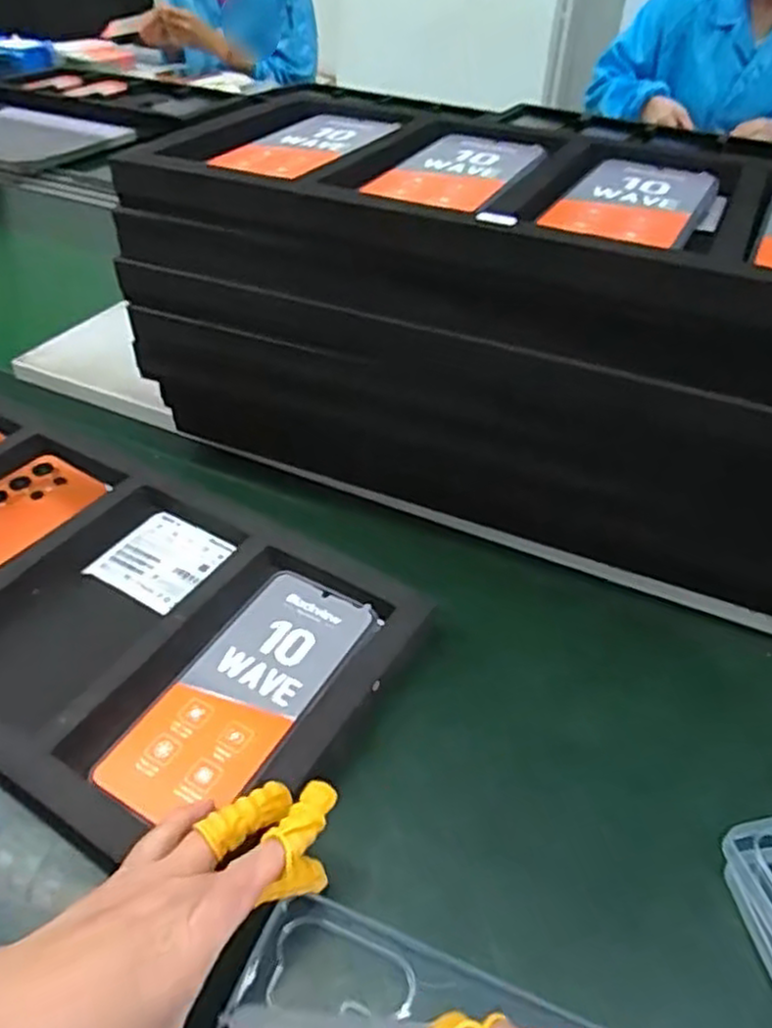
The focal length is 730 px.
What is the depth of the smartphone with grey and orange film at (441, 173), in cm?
47.5
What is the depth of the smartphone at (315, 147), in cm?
51.8
